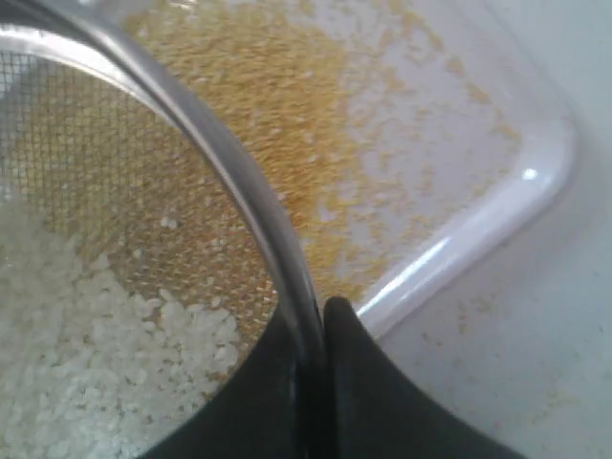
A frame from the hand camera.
Depth of the surface at (555,185) from the viewer? Say it as you would aloud.
nineteen centimetres
I'm wondering how far the surface at (608,270) is from the surface at (414,123). Say it as you would aloud.
ten centimetres
Let me check the distance from the surface at (303,360) to the surface at (263,29). Say it as you would aloud.
fourteen centimetres
Where along the depth axis is the surface at (608,270), counting from the camera? Say it as you would aloud.
nineteen centimetres
Along the optical axis, what's the offset from the surface at (303,360) to the surface at (414,123)? Say it as you would aloud.
ten centimetres
